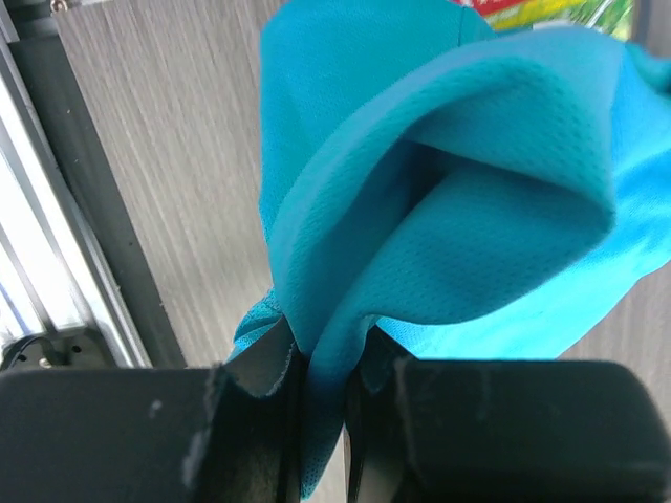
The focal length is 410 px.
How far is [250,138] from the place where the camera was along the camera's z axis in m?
0.235

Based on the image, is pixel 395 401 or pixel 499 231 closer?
pixel 395 401

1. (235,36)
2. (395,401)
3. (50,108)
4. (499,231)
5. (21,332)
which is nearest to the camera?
(395,401)

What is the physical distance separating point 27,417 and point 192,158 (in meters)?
0.228

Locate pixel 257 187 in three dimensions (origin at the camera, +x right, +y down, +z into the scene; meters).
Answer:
(-0.047, -0.040, 0.245)

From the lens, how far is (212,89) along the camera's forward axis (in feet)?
0.738

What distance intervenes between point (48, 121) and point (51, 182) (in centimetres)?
3.9

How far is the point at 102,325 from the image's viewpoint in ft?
0.929

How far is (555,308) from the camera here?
0.218 metres

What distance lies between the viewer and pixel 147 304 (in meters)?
0.296

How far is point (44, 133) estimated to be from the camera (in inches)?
9.76

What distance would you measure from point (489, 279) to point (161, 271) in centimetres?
22.9

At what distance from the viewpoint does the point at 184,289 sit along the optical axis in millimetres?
270

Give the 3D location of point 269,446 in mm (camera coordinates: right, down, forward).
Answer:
(-9, 25, 52)

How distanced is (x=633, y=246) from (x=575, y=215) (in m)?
0.163

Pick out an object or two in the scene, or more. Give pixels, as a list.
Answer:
- cloth (450, 200)

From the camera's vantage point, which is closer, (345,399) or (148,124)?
(345,399)

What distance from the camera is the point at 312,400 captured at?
3.77 inches
